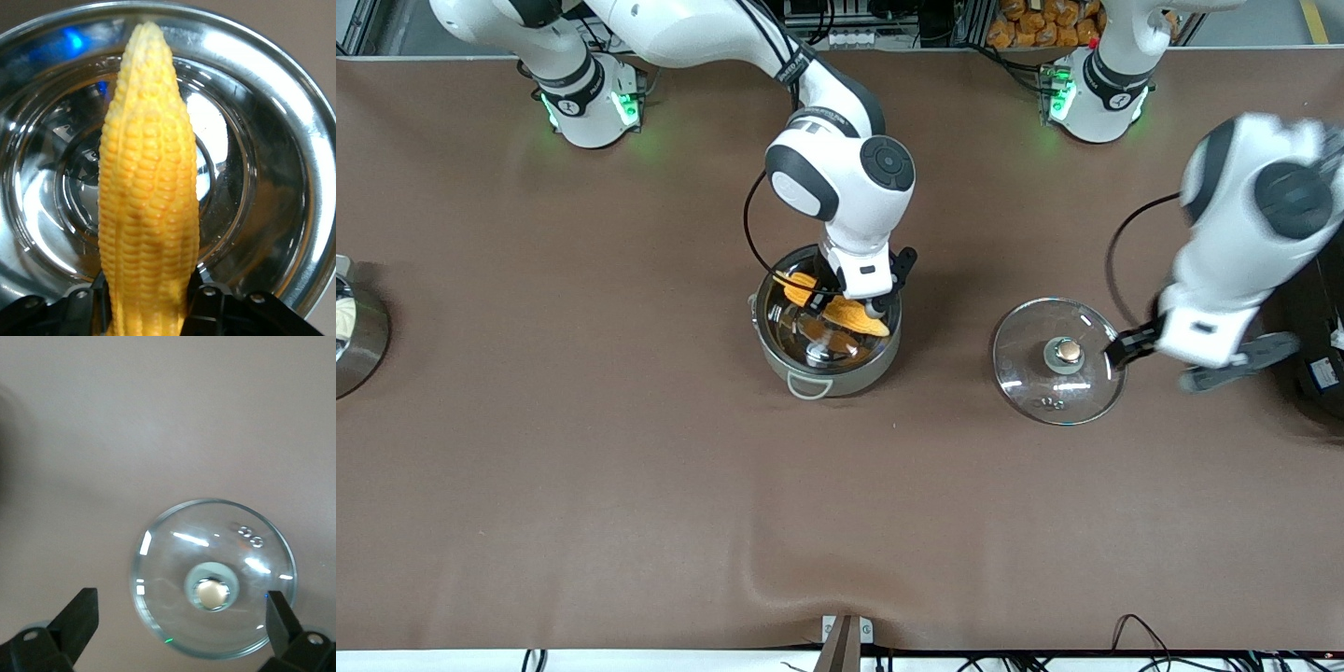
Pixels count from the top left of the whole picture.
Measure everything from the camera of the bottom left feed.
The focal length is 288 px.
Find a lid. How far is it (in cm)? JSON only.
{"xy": [184, 545], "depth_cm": 42.5}
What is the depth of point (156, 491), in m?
0.42
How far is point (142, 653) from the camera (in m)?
0.44
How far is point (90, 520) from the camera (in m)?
0.43
